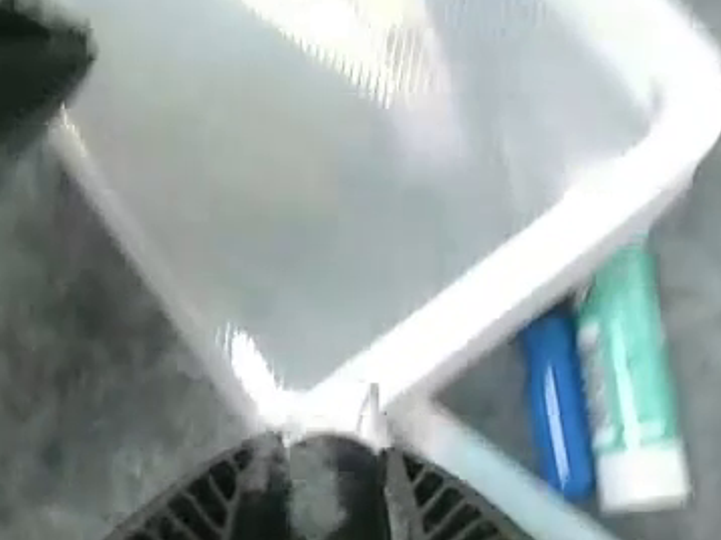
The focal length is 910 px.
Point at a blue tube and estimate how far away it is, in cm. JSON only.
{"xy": [552, 406], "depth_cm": 21.7}
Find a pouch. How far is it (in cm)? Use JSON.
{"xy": [532, 99], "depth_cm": 23.3}
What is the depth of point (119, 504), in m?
0.211
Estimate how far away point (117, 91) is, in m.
0.243
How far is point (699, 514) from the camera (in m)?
0.223
